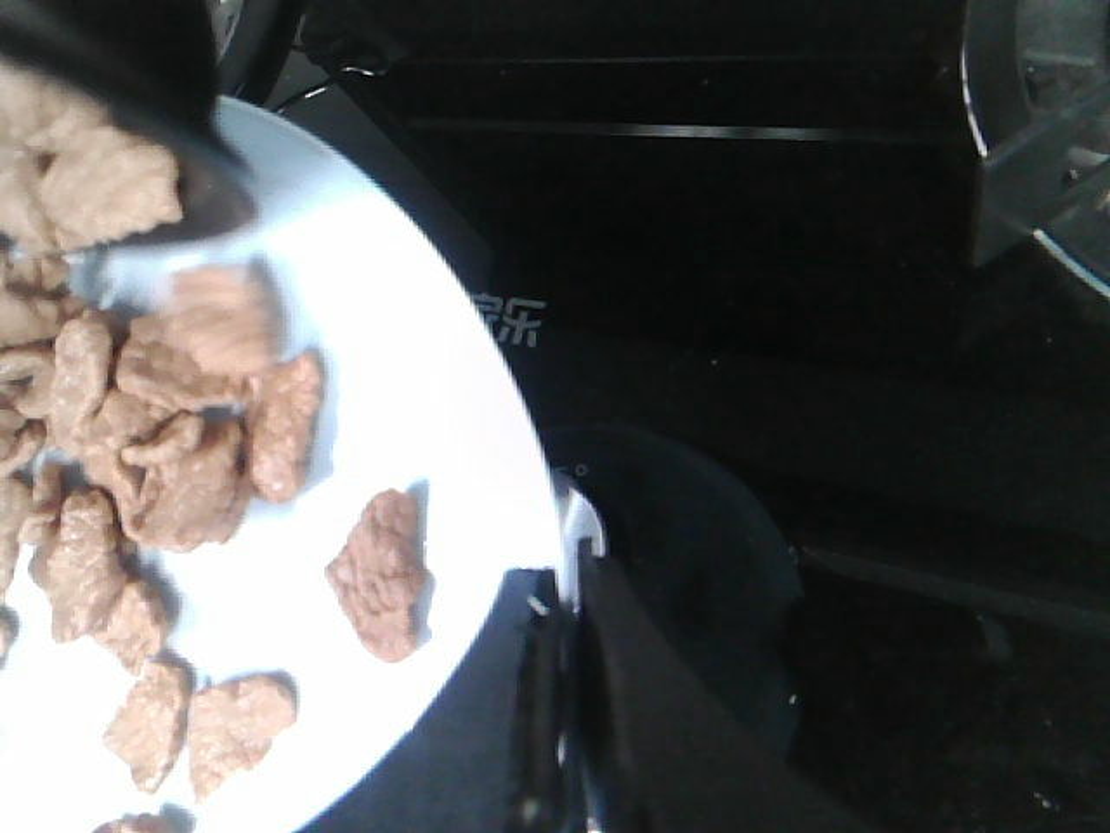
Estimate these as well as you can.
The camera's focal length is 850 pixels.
Which side should I shove the meat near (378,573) from, left or right, so it slides out of the frame across the closer side edge? Format: JSON
Answer:
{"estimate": "right"}
If this photo were printed on thin paper and viewed from the front, which side would the meat be on, right or left? Format: JSON
Answer:
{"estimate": "left"}
